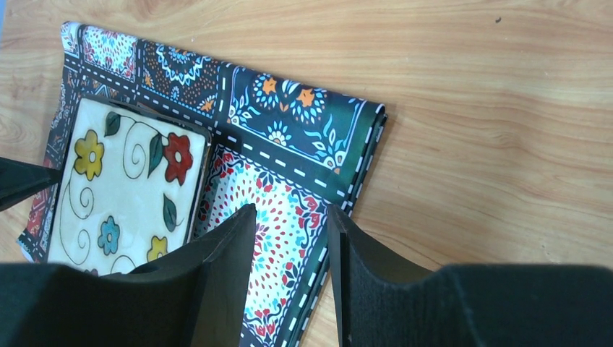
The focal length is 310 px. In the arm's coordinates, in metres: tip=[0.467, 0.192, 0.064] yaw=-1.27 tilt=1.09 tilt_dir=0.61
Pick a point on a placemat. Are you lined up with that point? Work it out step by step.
Placemat: pixel (296, 131)
Spot straight below the gripper: (328, 213)
Offset right in the picture ≈ -0.017 m
Offset up in the picture ≈ 0.049 m
Picture right, in the arm's axes = (cos(yaw), sin(yaw)) = (cos(-1.27), sin(-1.27)) = (0.296, -0.955)
Picture up, in the arm's axes = (-sin(yaw), cos(yaw)) = (0.955, 0.296)
Move = offset right × picture right + offset up × picture up = -0.017 × (0.296, -0.955) + 0.049 × (0.955, 0.296) = (0.042, 0.031) m
Target = tip + move = (0.467, 0.192) + (0.042, 0.031) = (0.509, 0.223) m
Length of the move = √(0.042² + 0.031²) = 0.052 m
Lined up (within 0.02 m)? 0.052 ≥ 0.02, so no
